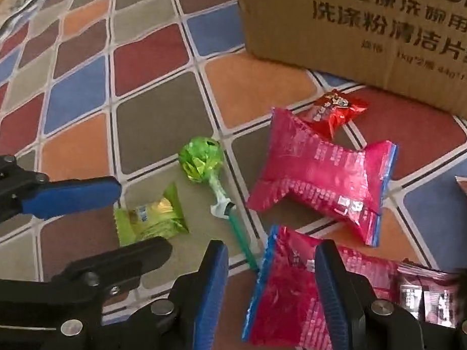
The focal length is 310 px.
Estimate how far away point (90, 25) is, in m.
0.294
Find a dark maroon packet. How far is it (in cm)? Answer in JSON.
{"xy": [426, 295], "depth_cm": 11.9}
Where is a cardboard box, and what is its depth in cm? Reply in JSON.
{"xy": [419, 9], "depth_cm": 13.0}
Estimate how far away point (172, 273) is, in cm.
15.3
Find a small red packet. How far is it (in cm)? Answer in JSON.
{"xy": [335, 110], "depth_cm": 17.5}
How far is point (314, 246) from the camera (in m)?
0.136
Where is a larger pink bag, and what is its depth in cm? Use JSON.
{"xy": [317, 181], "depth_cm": 14.0}
